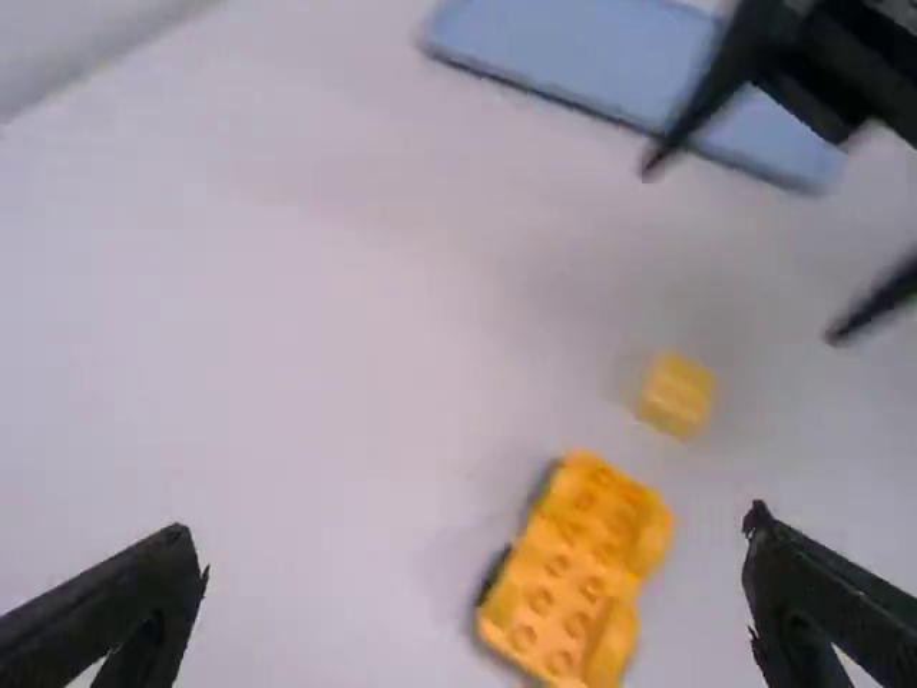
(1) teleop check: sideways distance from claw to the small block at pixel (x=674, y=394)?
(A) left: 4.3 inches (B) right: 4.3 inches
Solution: (B)
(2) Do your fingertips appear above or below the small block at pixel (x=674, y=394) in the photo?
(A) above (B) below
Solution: (B)
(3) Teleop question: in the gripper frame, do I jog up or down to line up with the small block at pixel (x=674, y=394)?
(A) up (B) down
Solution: (B)
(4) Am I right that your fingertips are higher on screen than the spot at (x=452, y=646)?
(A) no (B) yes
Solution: (B)
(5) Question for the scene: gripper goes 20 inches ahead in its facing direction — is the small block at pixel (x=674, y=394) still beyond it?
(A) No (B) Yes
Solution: (A)
